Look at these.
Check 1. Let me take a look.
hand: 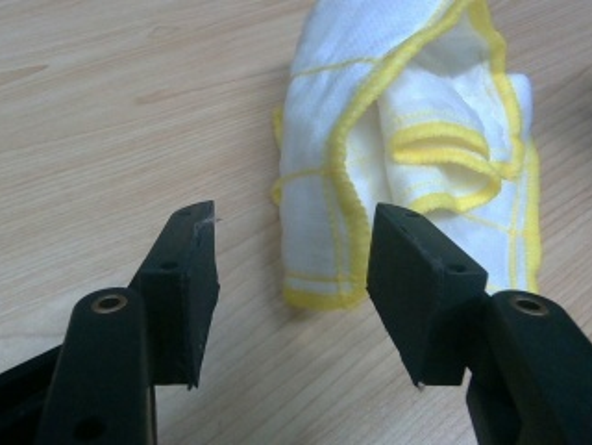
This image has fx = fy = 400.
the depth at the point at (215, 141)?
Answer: 7.9 in
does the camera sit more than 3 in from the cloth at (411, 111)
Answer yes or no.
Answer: yes
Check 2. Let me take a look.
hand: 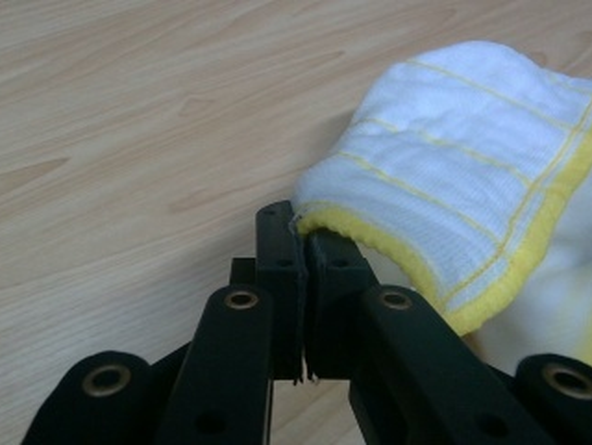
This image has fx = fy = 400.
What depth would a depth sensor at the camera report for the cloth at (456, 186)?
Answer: 4.8 in
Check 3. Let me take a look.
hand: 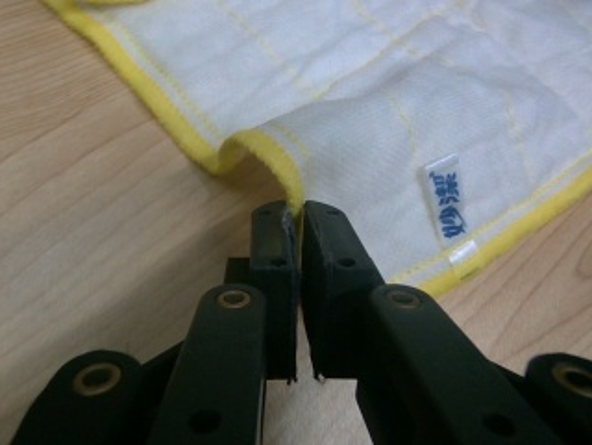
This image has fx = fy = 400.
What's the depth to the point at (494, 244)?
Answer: 5.5 in
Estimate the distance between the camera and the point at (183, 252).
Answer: 4.4 in
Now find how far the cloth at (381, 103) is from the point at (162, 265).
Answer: 3.5 in
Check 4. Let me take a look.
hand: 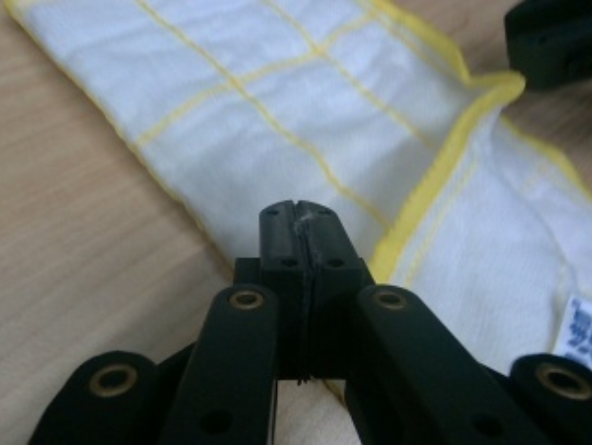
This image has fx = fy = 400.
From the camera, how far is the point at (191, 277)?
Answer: 4.7 in
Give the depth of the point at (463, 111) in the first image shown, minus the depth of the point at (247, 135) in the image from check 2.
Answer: -1.4 in
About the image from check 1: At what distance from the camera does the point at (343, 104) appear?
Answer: 5.7 in
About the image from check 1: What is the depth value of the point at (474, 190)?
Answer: 6.8 in
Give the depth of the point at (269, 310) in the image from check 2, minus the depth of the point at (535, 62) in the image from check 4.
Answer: -3.6 in
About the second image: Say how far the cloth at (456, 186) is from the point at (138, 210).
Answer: 5.4 in
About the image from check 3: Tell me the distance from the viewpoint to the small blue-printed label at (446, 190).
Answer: 5.4 in
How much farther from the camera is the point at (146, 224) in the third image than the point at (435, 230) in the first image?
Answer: 0.8 in
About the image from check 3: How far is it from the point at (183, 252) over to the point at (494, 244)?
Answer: 4.0 in
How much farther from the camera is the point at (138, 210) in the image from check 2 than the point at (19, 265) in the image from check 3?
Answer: 3.3 in
